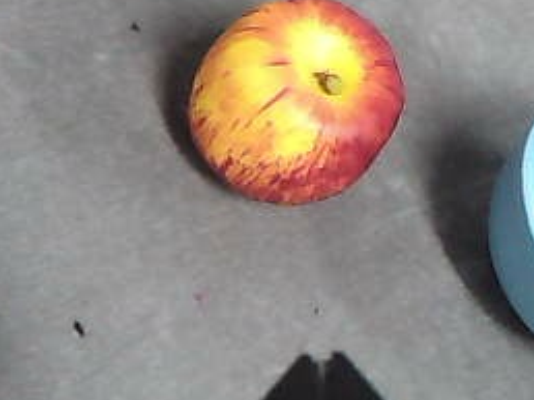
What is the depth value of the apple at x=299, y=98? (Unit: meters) 0.316 meters
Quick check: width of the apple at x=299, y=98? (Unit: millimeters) 71 millimeters
